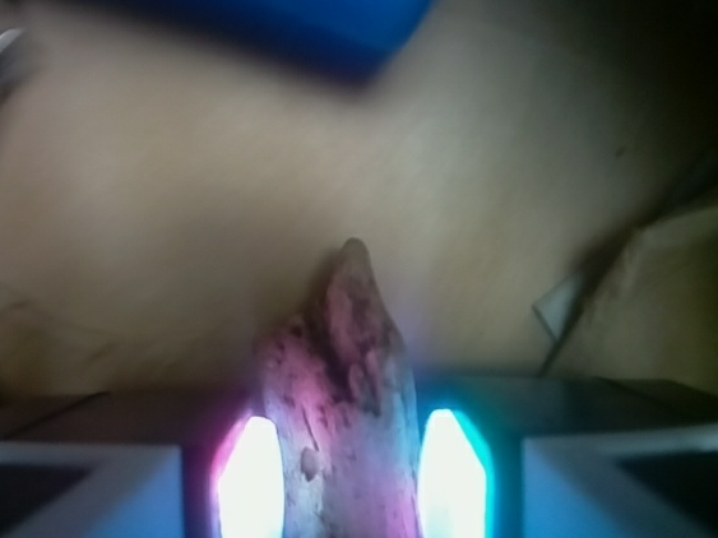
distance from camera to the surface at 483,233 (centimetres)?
8.4 cm.

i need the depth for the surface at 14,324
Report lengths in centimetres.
6.9 cm.

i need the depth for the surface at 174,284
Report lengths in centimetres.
7.4 cm.

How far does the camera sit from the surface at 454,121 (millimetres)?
83 mm.

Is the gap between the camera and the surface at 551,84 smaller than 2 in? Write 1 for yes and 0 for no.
0

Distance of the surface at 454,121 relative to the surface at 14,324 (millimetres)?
90 mm.

